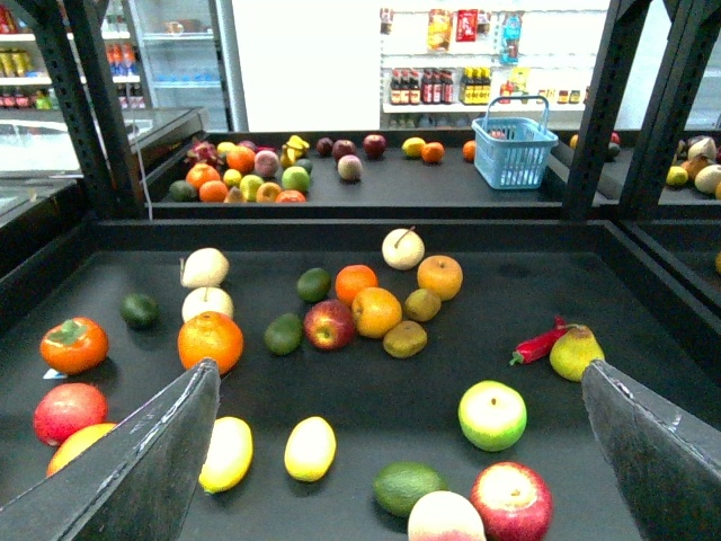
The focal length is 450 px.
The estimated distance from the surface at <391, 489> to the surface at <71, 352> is 50.4 cm.
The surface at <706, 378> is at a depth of 68.1 cm.
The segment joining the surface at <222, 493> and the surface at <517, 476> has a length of 33.5 cm.
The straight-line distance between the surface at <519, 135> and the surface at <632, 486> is 178.8 cm.
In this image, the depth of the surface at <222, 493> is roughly 52.5 cm.
